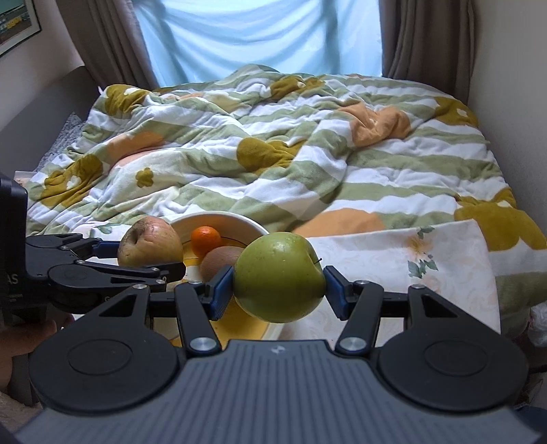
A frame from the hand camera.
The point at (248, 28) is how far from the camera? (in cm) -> 107.7
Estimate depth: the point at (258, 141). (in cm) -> 65.4
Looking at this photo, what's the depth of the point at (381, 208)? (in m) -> 0.477
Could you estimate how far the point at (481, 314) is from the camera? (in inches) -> 7.0
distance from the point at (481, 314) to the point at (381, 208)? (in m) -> 0.318
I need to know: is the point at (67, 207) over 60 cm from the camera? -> Yes.
